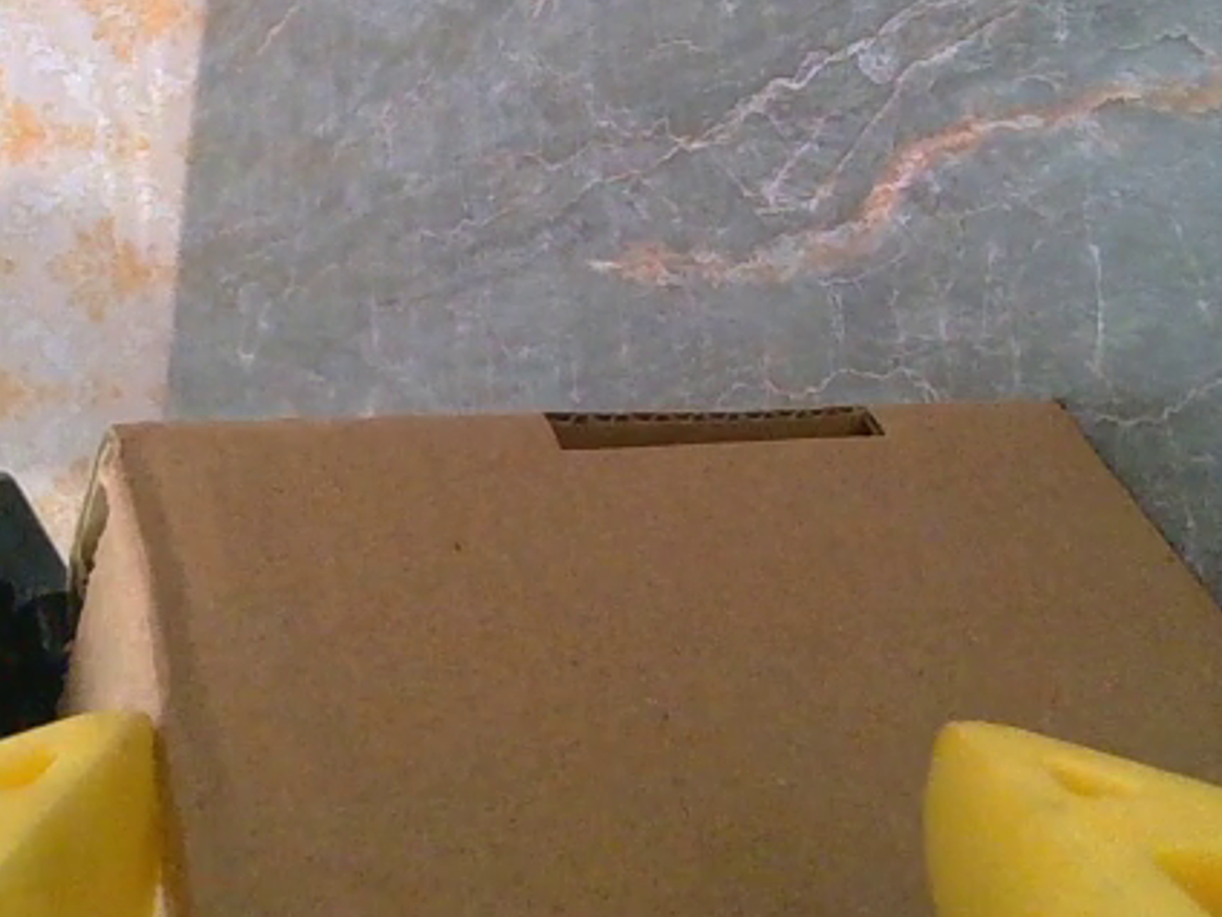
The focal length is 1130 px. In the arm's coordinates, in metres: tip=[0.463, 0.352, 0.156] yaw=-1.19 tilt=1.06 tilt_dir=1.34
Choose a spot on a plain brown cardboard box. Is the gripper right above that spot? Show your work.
Plain brown cardboard box: pixel (551, 719)
Going straight down, the gripper lands at: (1208, 632)
Gap right in the picture ≈ -0.012 m
Gap up in the picture ≈ 0.000 m
Picture right, in the arm's axes = (cos(yaw), sin(yaw)) = (cos(-1.19), sin(-1.19)) = (0.372, -0.928)
Picture up, in the arm's axes = (-sin(yaw), cos(yaw)) = (0.928, 0.372)
Move = gap right * picture right + gap up * picture up = -0.012 * (0.372, -0.928) + 0.000 * (0.928, 0.372) = (-0.004, 0.011) m
Target = tip + move = (0.463, 0.352) + (-0.004, 0.011) = (0.459, 0.363) m
Length of the move = sqrt((-0.004)^2 + 0.011^2) = 0.012 m
Lined up (within 0.02 m)? 0.012 < 0.02, so yes
